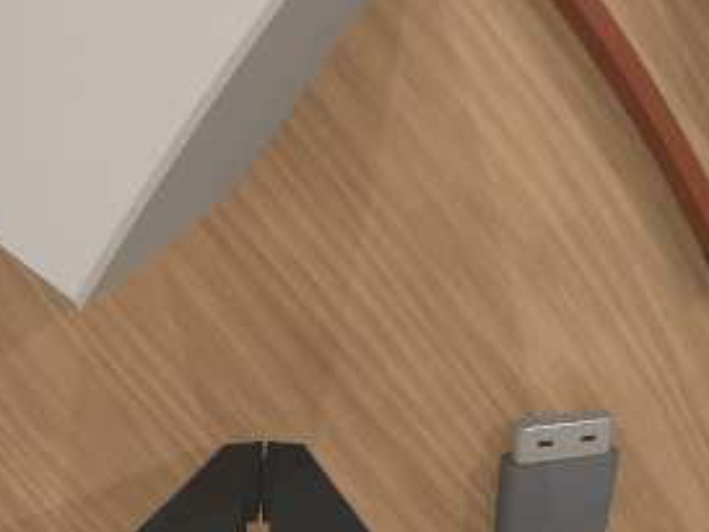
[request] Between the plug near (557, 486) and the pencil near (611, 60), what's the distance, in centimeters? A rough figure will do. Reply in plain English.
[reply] The estimated distance from the pencil near (611, 60) to the plug near (557, 486) is 9 cm.
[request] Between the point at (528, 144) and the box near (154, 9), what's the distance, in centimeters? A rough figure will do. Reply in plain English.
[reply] The estimated distance from the box near (154, 9) to the point at (528, 144) is 10 cm.
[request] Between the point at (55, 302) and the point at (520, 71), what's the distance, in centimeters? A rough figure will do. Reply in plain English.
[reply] The estimated distance from the point at (520, 71) to the point at (55, 302) is 11 cm.
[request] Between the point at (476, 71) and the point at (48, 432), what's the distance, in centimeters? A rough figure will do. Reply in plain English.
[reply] The estimated distance from the point at (48, 432) to the point at (476, 71) is 13 cm.
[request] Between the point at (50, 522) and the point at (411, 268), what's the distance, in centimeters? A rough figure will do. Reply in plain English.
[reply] The estimated distance from the point at (411, 268) to the point at (50, 522) is 11 cm.
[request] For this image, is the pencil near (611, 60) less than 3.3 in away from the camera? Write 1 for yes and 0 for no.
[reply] 0
